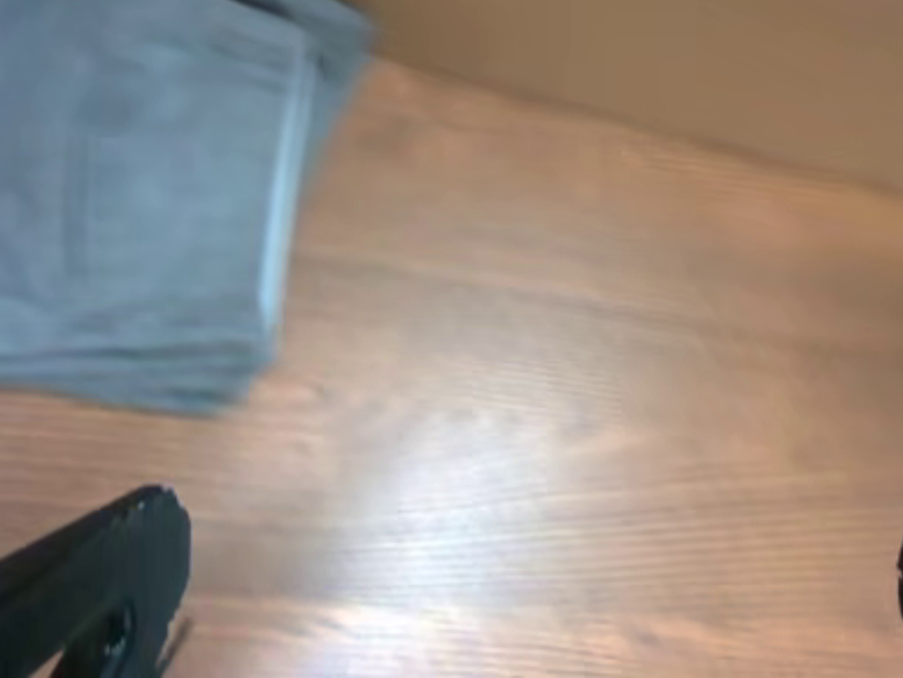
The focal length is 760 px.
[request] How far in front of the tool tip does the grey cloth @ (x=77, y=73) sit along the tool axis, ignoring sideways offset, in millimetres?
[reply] approx. 349 mm
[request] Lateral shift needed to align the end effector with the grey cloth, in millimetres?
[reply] 263 mm left
